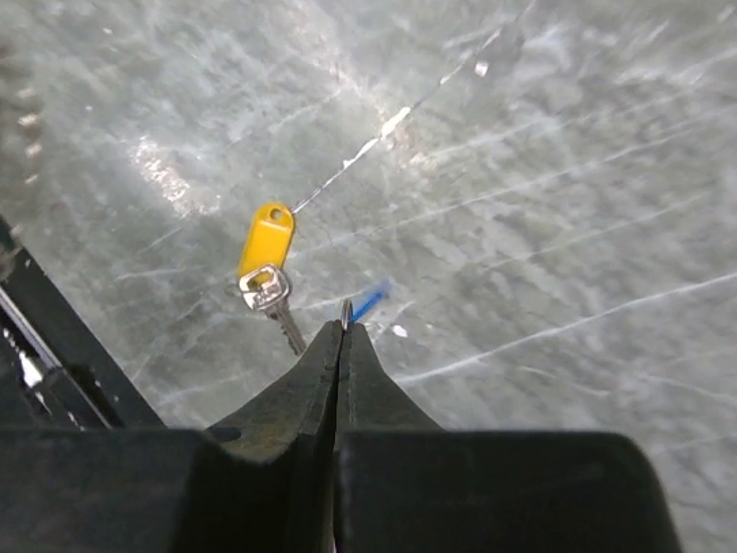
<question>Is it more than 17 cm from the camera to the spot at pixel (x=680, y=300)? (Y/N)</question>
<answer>Y</answer>
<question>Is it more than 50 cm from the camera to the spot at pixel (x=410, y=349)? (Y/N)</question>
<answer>N</answer>
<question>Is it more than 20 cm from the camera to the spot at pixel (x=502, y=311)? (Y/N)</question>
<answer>Y</answer>
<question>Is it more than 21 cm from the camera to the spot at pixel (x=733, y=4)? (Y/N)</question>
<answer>Y</answer>
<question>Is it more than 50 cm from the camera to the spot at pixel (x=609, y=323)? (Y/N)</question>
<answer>N</answer>
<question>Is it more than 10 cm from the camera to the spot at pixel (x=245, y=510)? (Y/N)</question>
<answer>N</answer>
